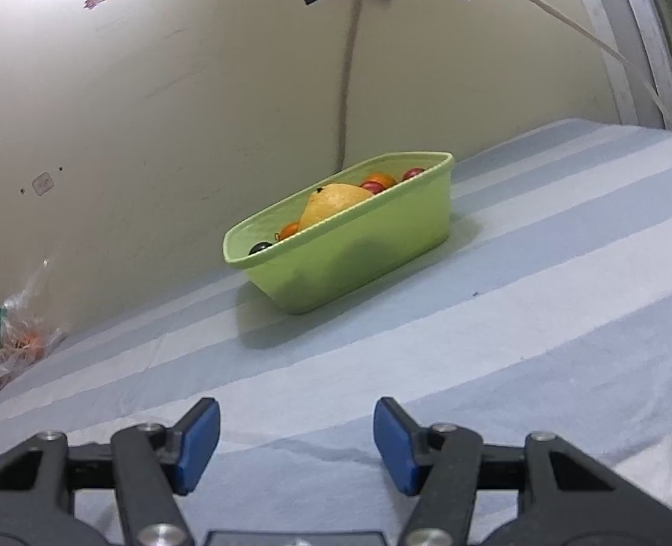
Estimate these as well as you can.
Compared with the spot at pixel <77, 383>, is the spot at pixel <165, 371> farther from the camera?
no

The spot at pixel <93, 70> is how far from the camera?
45.1 cm

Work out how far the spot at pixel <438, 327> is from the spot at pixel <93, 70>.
50.5 cm

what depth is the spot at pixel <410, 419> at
11.0 cm

